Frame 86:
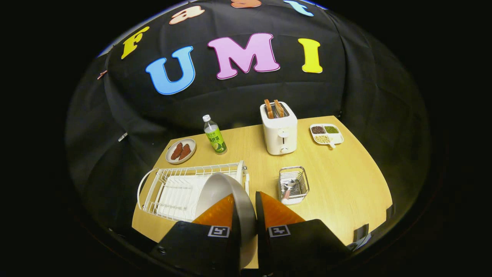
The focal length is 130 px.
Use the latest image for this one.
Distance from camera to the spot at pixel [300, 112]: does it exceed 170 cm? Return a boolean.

False

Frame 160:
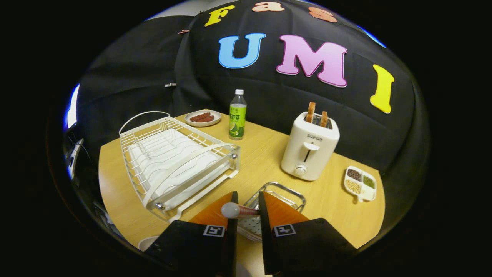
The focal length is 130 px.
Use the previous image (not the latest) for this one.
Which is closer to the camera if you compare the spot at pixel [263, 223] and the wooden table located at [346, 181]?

The spot at pixel [263, 223]

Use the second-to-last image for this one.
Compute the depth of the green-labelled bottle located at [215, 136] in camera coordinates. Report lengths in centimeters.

48.0 cm

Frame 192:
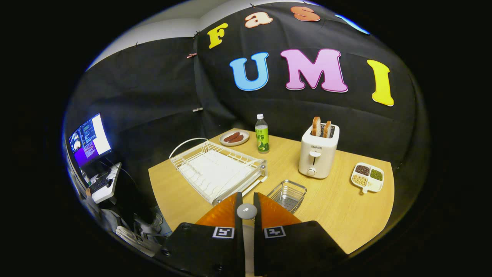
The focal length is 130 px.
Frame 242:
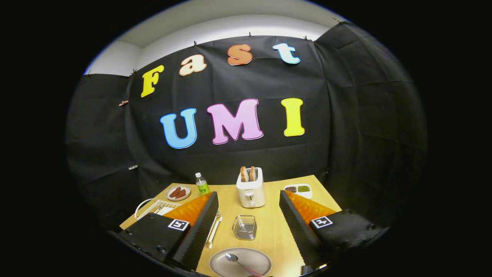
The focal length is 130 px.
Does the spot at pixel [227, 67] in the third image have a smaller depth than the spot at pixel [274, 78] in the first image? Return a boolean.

False

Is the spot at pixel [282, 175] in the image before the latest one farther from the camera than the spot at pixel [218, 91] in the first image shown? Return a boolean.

False

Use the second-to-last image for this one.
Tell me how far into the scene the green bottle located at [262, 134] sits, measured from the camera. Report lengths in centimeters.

54.9 cm

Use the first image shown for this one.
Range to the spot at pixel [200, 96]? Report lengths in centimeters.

60.5 cm

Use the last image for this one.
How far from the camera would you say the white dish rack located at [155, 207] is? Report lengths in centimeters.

48.5 cm

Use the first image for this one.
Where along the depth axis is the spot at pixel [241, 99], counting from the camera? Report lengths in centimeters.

65.2 cm

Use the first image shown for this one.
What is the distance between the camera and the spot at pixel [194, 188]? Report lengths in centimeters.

40.8 cm

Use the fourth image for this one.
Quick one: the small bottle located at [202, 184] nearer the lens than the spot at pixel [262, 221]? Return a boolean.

False

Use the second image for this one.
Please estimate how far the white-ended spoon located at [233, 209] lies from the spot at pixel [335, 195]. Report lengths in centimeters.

31.5 cm

